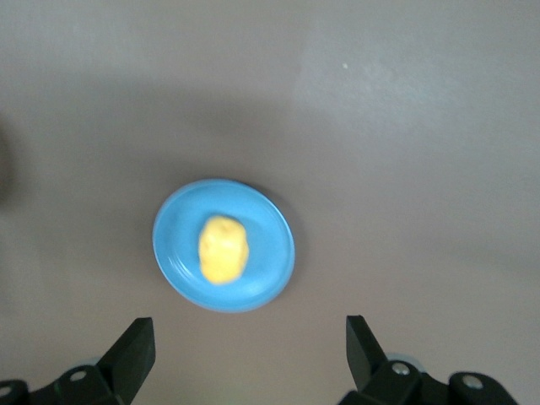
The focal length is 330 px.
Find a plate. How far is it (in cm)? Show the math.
Location: (201, 200)
Endpoints: (153, 245), (294, 245)
Span in pixels = 294 - 153 = 141 px
Actual span ~ 20.0 cm
Distance = focal length * actual span / span in pixels = 330 * 20.0 / 141 = 46.8 cm
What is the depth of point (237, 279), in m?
0.485
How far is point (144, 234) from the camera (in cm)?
49.0
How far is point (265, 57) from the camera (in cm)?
39.7
